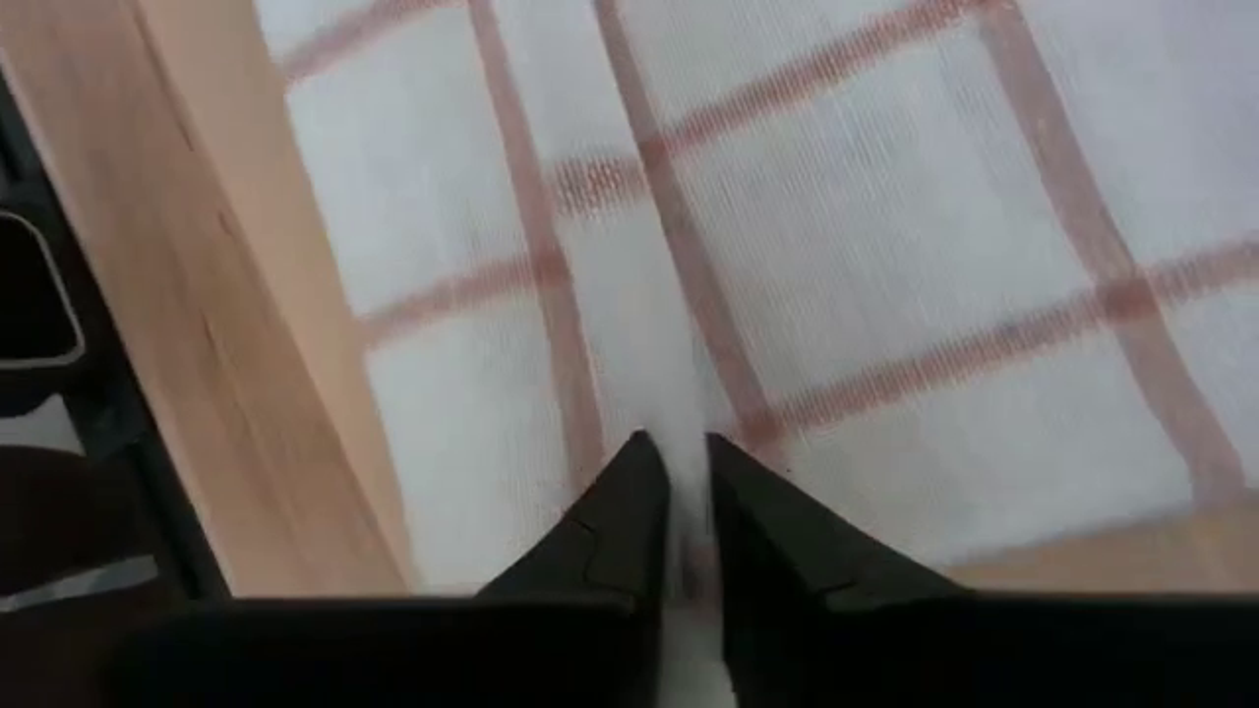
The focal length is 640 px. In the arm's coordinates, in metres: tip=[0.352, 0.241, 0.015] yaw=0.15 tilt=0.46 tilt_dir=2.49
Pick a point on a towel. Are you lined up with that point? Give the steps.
Towel: pixel (679, 417)
Where the gripper would land: (710, 445)
Offset right in the picture ≈ -0.006 m
Offset up in the picture ≈ 0.006 m
Picture right, in the arm's axes = (cos(yaw), sin(yaw)) = (cos(0.15), sin(0.15)) = (0.989, 0.149)
Picture up, in the arm's axes = (-sin(yaw), cos(yaw)) = (-0.149, 0.989)
Move = offset right * picture right + offset up * picture up = -0.006 * (0.989, 0.149) + 0.006 * (-0.149, 0.989) = (-0.007, 0.005) m
Goal = tip + move = (0.352, 0.241) + (-0.007, 0.005) = (0.345, 0.246) m
Length of the move = sqrt((-0.007)^2 + 0.005^2) = 0.009 m
Lined up (within 0.02 m)? 0.009 < 0.02, so yes
